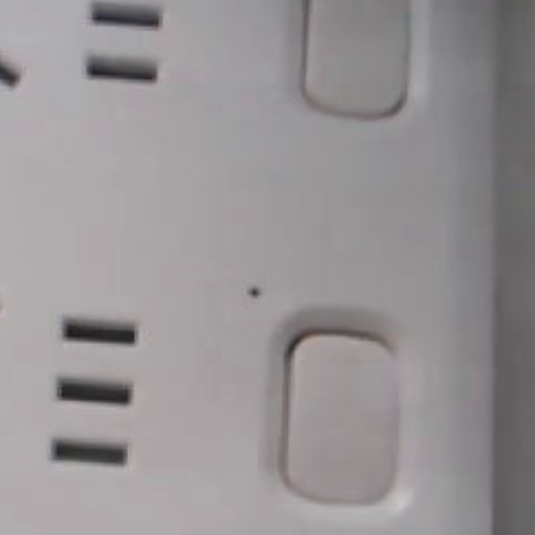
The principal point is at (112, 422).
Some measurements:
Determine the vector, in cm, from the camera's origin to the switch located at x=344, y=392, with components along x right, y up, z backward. (2.3, 0.3, -11.0)
